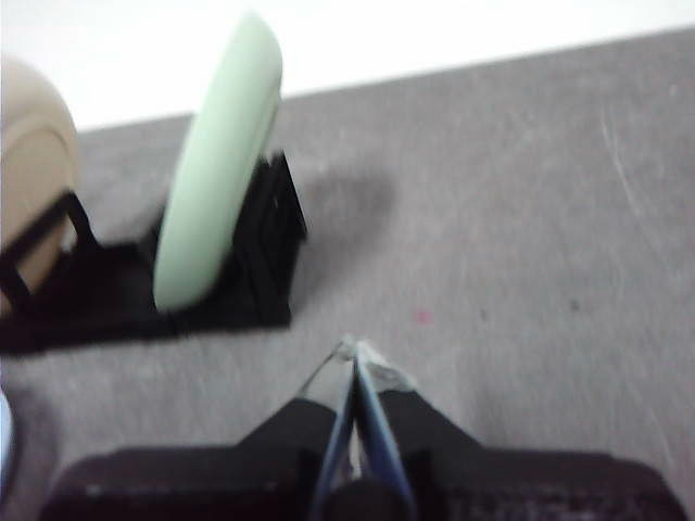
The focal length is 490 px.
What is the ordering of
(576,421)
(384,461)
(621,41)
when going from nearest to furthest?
1. (384,461)
2. (576,421)
3. (621,41)

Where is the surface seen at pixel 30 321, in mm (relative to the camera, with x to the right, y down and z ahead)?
(-226, 44, 341)

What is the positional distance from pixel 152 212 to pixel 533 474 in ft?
1.675

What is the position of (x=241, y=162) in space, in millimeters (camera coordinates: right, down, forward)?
(-58, -49, 249)

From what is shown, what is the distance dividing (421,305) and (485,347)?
0.178 ft

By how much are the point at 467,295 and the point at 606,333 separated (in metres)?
0.083

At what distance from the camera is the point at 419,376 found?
27.4 cm

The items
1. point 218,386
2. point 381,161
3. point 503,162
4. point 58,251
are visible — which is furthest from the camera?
point 381,161

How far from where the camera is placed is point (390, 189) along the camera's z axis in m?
0.454

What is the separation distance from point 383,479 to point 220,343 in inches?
10.14

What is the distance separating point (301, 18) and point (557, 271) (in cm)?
54.6

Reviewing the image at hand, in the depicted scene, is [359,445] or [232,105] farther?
[232,105]

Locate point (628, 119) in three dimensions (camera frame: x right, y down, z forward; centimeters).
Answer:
(26.2, -13.4, 47.5)

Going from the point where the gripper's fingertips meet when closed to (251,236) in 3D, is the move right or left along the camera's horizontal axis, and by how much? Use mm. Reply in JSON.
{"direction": "left", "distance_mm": 61}

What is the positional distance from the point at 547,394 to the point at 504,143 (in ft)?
0.982

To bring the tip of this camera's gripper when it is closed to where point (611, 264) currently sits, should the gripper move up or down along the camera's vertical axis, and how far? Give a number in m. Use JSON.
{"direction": "up", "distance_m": 0.022}

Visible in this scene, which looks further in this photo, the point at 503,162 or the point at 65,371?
the point at 503,162

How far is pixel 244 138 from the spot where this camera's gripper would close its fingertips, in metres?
0.153

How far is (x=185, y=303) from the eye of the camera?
29.2 cm

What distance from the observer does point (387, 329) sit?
309 mm

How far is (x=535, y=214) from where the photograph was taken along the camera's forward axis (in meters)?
0.378

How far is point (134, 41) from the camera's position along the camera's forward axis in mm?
719

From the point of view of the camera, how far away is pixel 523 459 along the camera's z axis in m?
0.057

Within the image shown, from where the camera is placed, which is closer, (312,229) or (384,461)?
(384,461)

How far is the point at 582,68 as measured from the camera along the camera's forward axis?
1.993 feet

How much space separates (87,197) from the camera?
1.862ft

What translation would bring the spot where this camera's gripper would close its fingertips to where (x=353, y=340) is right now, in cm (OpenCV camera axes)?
(-0.2, 2.5, 17.3)
